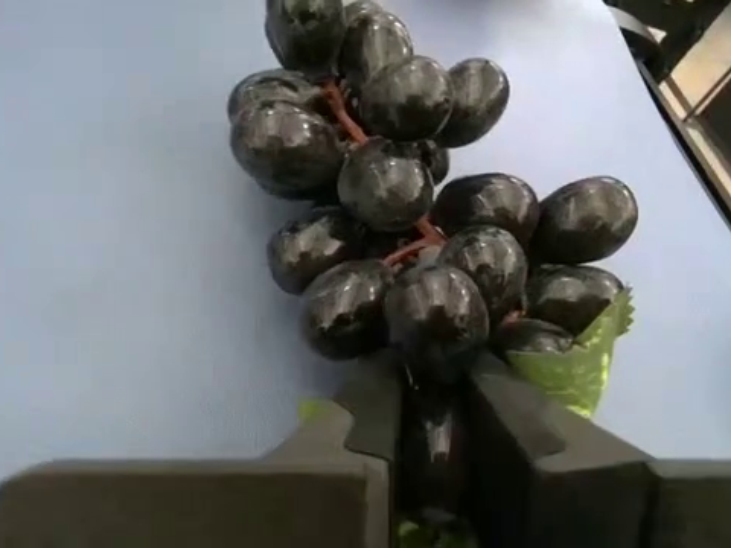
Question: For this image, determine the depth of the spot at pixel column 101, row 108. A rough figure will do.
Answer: Approximately 14 cm

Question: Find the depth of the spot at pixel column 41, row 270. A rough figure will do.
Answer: Approximately 11 cm

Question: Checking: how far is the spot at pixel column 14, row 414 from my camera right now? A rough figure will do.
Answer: Approximately 9 cm

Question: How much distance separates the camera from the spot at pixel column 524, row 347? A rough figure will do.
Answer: Approximately 10 cm

